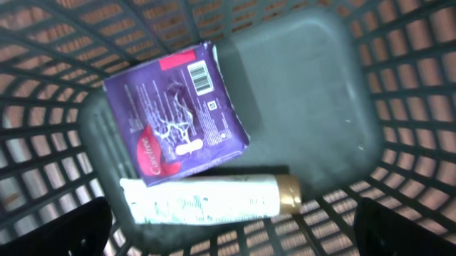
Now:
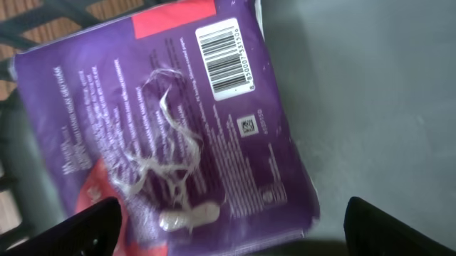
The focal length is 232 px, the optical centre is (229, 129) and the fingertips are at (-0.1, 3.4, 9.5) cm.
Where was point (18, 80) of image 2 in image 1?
[107, 92]
